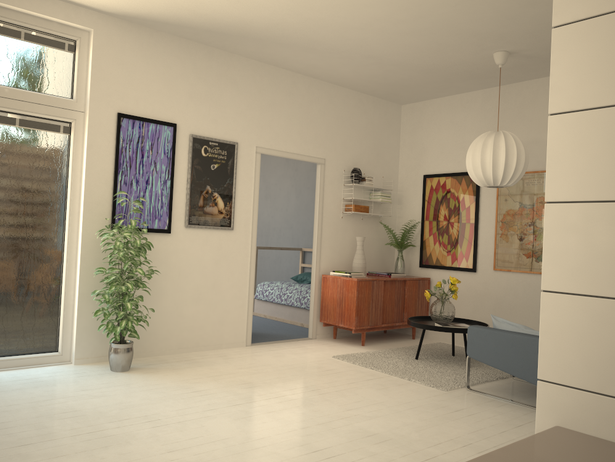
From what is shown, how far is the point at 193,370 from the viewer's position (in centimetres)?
447

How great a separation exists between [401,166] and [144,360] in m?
3.98

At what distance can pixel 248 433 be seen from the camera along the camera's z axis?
310 cm

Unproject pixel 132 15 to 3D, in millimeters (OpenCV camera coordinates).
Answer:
(-1456, -1792, 4532)

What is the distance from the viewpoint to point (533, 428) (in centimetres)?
345

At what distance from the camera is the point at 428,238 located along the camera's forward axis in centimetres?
662

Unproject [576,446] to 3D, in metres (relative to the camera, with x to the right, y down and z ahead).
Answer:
(0.25, 0.20, 0.52)

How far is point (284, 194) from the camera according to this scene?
8831mm

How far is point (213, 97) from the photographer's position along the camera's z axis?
5237mm

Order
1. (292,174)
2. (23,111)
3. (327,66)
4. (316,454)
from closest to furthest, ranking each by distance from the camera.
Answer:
(316,454)
(23,111)
(327,66)
(292,174)

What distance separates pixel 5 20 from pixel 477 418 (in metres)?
4.47

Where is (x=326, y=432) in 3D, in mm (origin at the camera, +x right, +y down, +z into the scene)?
(108, 1168, 3189)

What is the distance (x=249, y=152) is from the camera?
5.52 m

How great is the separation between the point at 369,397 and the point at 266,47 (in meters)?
3.27

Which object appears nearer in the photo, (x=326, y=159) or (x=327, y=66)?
(x=327, y=66)

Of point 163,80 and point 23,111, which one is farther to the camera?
point 163,80

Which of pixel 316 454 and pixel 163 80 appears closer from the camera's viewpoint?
pixel 316 454

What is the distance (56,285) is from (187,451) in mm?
2287

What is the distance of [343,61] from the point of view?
5.44 m

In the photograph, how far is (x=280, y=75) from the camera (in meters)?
5.76

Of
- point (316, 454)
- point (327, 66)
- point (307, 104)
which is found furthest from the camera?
point (307, 104)

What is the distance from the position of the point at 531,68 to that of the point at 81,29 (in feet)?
13.7

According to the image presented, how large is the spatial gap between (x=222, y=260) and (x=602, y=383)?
4928 mm
